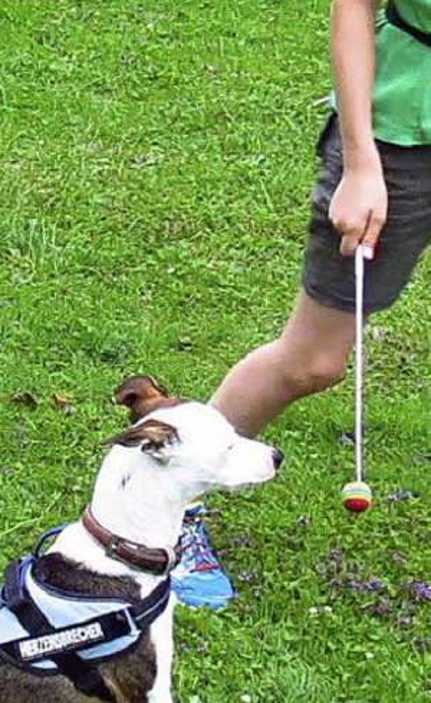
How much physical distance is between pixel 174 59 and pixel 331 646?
3.58 m

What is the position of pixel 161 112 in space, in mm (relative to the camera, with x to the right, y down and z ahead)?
(-213, -942, 6109)

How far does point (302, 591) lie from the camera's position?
3709mm

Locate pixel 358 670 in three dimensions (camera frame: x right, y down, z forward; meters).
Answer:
(0.32, 0.71, 3.48)

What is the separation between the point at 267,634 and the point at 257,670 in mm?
116

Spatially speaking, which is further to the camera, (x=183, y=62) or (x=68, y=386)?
(x=183, y=62)

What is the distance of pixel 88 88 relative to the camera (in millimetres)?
6282

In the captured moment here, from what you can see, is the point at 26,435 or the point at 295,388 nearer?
the point at 295,388

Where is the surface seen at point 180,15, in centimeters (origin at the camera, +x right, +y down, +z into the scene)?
(-16, -152, 699)

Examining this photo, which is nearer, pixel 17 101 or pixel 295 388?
pixel 295 388

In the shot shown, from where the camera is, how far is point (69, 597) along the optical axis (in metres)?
2.91

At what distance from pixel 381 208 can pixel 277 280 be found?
206cm

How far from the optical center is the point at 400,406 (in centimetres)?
445

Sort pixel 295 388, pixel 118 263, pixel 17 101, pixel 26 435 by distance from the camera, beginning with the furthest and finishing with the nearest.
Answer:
pixel 17 101 > pixel 118 263 > pixel 26 435 > pixel 295 388

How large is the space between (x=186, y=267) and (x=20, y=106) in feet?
4.60

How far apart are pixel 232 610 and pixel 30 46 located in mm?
3574

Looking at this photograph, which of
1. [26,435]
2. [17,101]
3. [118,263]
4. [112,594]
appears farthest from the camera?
[17,101]

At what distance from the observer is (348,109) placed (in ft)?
9.79

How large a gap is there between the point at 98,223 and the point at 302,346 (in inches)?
78.6

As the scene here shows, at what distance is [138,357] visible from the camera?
4616 millimetres

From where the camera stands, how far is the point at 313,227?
3.29 metres

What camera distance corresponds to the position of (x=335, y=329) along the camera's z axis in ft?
11.2

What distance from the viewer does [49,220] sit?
5.30 m
